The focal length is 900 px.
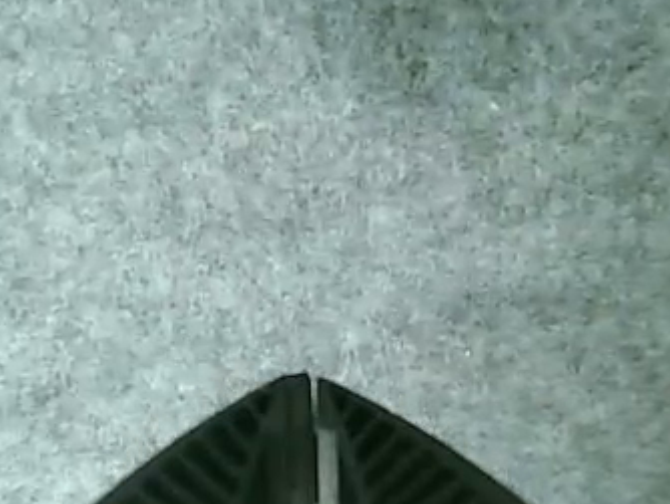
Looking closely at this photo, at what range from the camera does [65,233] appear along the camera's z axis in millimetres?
183

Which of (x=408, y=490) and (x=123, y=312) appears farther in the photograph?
(x=123, y=312)

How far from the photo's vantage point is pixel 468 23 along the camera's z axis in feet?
0.541

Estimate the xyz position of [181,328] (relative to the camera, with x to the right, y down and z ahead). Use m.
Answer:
(-0.032, 0.016, 0.192)

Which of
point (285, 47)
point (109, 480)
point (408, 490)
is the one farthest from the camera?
point (109, 480)

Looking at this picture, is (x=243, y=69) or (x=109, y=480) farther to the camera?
(x=109, y=480)

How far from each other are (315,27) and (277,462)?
0.083 meters

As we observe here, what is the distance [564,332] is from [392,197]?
49 millimetres

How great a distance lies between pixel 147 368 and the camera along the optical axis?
7.72 inches

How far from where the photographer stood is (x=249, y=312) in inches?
7.50

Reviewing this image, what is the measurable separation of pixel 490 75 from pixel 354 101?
0.026m

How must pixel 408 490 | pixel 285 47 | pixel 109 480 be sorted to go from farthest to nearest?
pixel 109 480, pixel 285 47, pixel 408 490

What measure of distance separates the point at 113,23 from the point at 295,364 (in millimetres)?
79

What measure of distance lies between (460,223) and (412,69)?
0.109 ft

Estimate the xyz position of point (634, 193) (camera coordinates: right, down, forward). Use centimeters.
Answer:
(6.0, -1.2, 17.9)

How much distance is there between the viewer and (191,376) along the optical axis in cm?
19.7

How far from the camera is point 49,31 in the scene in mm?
166

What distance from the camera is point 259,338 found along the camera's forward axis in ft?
0.633

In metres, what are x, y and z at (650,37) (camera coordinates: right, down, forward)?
(0.059, -0.040, 0.166)

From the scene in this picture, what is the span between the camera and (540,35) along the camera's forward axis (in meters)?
0.166

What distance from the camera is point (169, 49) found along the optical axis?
0.167 m

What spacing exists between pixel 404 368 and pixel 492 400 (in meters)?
0.022
